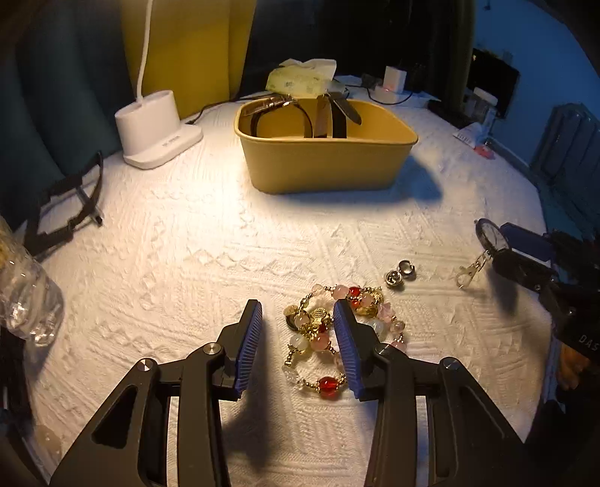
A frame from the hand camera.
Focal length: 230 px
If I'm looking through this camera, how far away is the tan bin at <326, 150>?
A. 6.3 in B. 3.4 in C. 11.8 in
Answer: A
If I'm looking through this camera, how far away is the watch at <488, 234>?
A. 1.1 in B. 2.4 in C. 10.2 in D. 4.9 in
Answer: D
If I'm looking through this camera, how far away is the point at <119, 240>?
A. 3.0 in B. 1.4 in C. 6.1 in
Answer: C
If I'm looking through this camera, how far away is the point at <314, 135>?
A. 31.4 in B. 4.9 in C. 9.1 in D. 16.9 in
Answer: C
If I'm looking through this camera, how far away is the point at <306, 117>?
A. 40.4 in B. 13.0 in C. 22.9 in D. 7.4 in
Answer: D
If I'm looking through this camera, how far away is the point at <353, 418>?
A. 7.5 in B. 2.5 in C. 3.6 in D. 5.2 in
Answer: C
